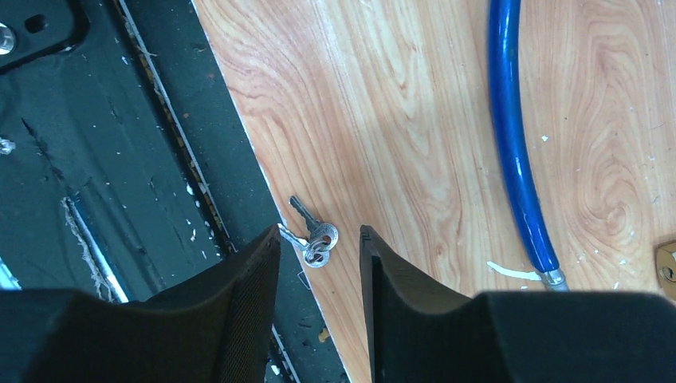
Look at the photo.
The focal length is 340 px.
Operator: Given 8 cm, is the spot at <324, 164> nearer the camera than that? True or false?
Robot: False.
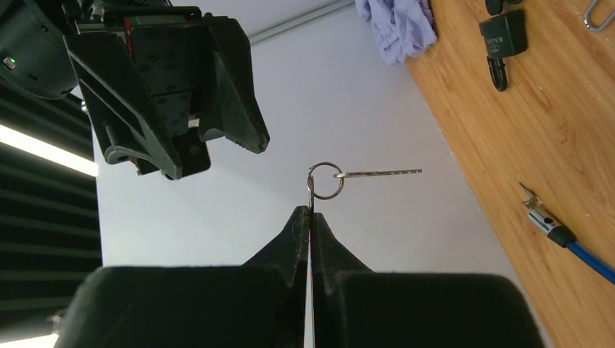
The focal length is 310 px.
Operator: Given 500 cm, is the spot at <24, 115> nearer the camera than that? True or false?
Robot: True.
